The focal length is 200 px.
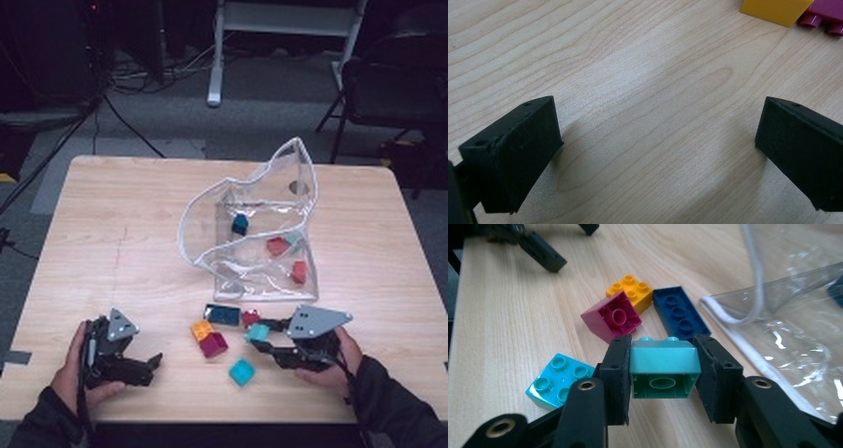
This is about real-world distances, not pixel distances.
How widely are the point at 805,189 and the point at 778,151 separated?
1.5 centimetres

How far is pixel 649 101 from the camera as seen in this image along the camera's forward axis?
10.3cm

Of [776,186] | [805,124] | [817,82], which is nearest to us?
[805,124]

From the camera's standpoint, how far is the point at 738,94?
0.344 feet

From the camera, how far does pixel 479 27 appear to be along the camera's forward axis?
0.119 meters

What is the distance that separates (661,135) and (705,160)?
2.3 centimetres

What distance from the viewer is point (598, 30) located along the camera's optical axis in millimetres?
119

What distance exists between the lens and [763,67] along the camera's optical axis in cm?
11.1

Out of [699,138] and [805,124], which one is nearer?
[805,124]

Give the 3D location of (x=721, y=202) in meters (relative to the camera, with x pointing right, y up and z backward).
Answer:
(0.032, -0.039, -0.086)

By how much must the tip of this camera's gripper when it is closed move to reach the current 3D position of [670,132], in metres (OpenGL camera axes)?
(0.008, -0.015, 0.011)

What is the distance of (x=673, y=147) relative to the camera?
3.71 inches

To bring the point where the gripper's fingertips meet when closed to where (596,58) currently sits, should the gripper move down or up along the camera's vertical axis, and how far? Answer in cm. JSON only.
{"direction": "up", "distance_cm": 2.5}

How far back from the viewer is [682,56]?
0.113m

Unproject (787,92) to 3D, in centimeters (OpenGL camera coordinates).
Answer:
(7.5, 1.1, -10.6)

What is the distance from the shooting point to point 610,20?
122mm

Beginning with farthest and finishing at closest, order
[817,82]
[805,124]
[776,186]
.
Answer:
[817,82] > [776,186] > [805,124]

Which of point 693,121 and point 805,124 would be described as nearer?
point 805,124

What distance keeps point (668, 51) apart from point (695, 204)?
0.260 feet

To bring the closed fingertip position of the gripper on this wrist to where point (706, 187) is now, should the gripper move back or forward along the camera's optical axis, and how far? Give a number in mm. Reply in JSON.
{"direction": "back", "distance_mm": 20}

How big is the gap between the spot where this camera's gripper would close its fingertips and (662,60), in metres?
0.025

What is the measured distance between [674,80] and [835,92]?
8.6cm

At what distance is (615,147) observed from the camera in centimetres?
9.4

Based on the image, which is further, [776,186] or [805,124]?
[776,186]

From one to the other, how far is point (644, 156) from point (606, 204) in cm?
2.6

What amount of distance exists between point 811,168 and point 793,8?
95 mm

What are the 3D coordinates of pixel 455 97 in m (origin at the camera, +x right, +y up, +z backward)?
(-0.097, 0.007, -0.102)
